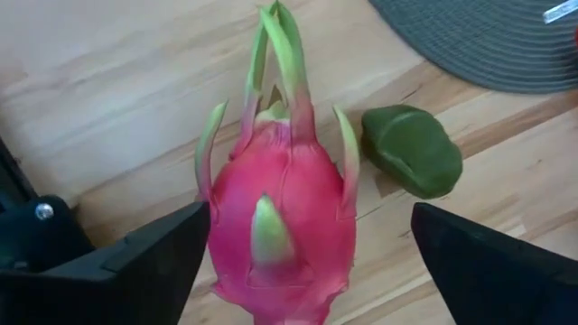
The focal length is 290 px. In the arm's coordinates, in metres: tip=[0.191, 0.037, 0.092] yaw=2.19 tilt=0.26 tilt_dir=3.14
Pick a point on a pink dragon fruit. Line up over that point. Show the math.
Pink dragon fruit: at (280, 195)
Spot straight below the gripper: (303, 197)
Gap right in the image ≈ -0.011 m
Gap up in the image ≈ 0.000 m
Image right, in the arm's axes = (cos(yaw), sin(yaw)) = (cos(2.19), sin(2.19)) = (-0.580, 0.814)
Image up, in the arm's axes = (-sin(yaw), cos(yaw)) = (-0.814, -0.580)
Move = gap right · image right + gap up · image up = -0.011 · (-0.580, 0.814) + 0.000 · (-0.814, -0.580) = (0.006, -0.009) m
Goal = tip + move = (0.191, 0.037) + (0.006, -0.009) = (0.197, 0.028) m
Length of the move = √(0.006² + (-0.009)²) = 0.011 m
Lined up before the move (within 0.02 m)? 0.011 < 0.02, so yes
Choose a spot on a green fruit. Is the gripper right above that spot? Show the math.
Green fruit: at (408, 147)
Spot straight below the gripper: (303, 197)
Gap right in the image ≈ 0.077 m
Gap up in the image ≈ 0.018 m
Image right, in the arm's axes = (cos(yaw), sin(yaw)) = (cos(2.19), sin(2.19)) = (-0.580, 0.814)
Image up, in the arm's axes = (-sin(yaw), cos(yaw)) = (-0.814, -0.580)
Move = gap right · image right + gap up · image up = 0.077 · (-0.580, 0.814) + 0.018 · (-0.814, -0.580) = (-0.059, 0.052) m
Goal = tip + move = (0.191, 0.037) + (-0.059, 0.052) = (0.132, 0.089) m
Length of the move = √((-0.059)² + 0.052²) = 0.079 m
Lined up (within 0.02 m)? 0.079 ≥ 0.02, so no
